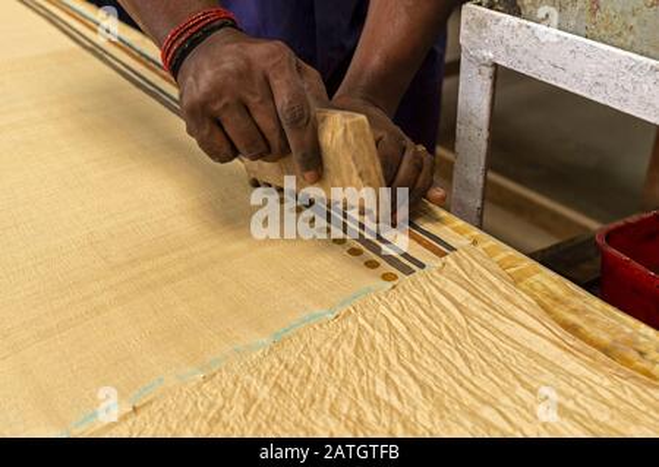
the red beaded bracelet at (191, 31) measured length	0.065 m.
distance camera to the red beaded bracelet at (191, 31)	0.942 m.
